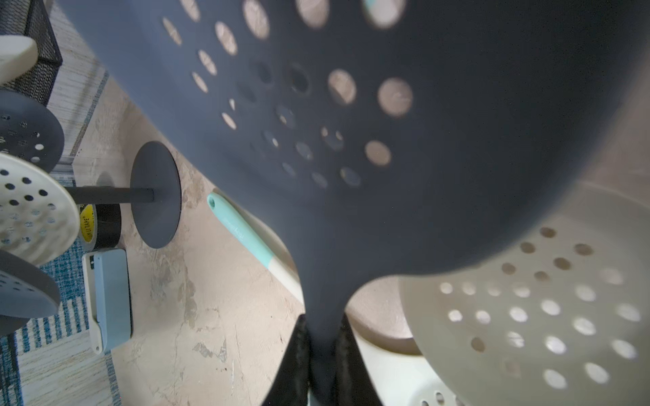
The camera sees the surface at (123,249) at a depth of 38.3 centimetres.
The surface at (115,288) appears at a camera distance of 36.7 centimetres.
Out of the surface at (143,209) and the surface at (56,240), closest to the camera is the surface at (56,240).
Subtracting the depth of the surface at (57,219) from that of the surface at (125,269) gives 18.2 centimetres.
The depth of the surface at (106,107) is 40.7 centimetres.
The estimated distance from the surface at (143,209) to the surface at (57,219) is 14.0 centimetres.
